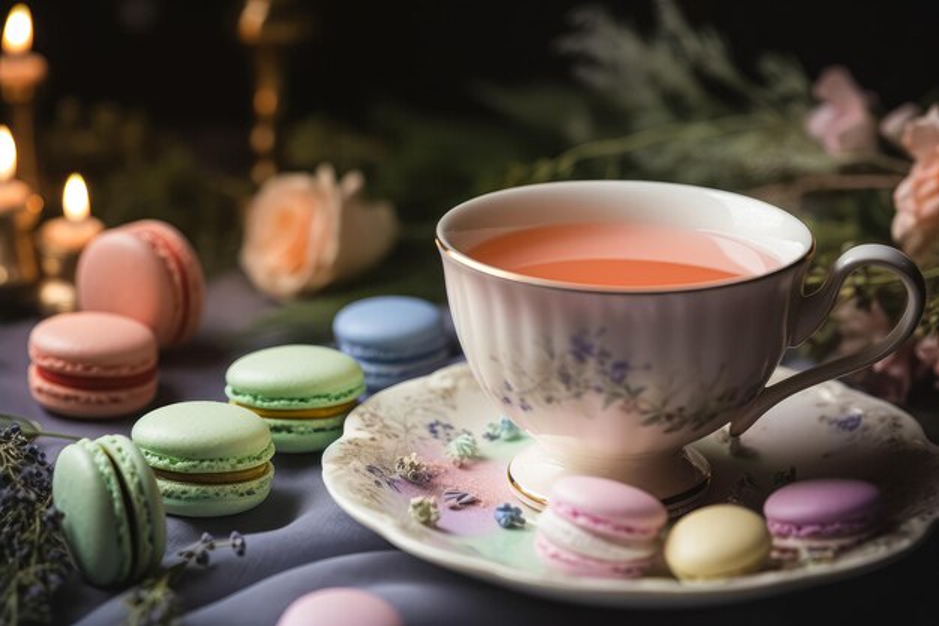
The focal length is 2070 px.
Could you tell me the width of the blue macaron located at (393, 338) (m)?
0.036 m.
Looking at the pink macaron located at (600, 527), how wide is it (m)?
0.029 m.
How long does the teacup located at (644, 334) measure from end to end (m)?
0.113 m.
